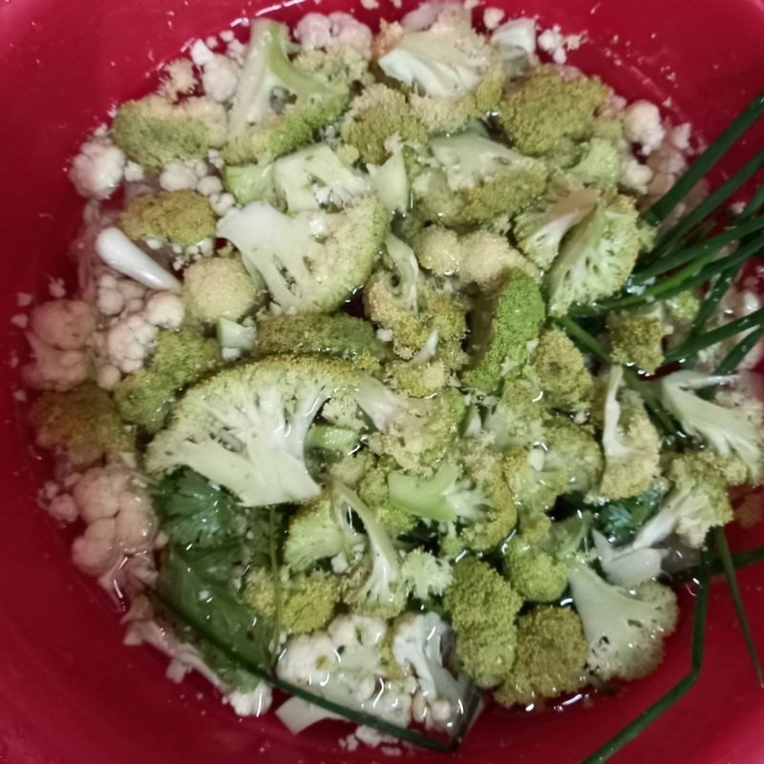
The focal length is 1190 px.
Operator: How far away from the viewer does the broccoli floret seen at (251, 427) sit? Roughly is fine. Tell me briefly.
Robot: Roughly 37 cm from the viewpoint.
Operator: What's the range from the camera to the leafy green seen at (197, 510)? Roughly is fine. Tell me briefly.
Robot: Estimated at 37 cm.
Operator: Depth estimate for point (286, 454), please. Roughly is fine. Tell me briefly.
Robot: 37 cm from the camera.
